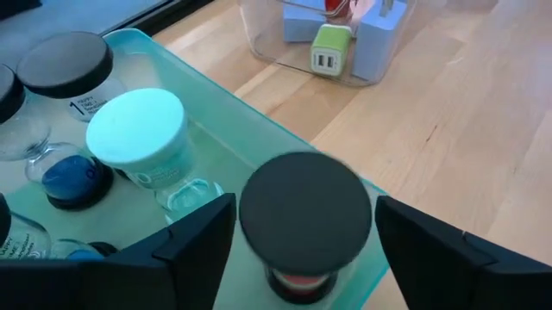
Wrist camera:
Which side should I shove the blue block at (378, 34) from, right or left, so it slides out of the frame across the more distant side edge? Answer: Right.
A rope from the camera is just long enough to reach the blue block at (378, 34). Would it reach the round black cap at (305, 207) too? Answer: Yes.
